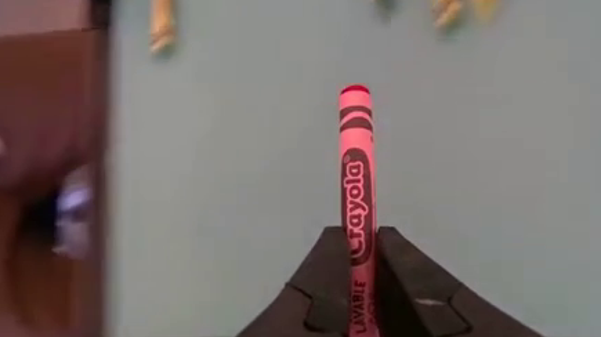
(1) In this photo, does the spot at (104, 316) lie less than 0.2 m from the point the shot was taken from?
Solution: No
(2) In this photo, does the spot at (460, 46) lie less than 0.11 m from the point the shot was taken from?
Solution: No
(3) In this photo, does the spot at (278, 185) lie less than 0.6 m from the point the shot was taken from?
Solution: Yes
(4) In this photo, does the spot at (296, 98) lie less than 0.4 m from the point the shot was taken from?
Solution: Yes
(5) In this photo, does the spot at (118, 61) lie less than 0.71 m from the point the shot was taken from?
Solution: Yes
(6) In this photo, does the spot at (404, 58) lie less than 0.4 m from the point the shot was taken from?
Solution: Yes
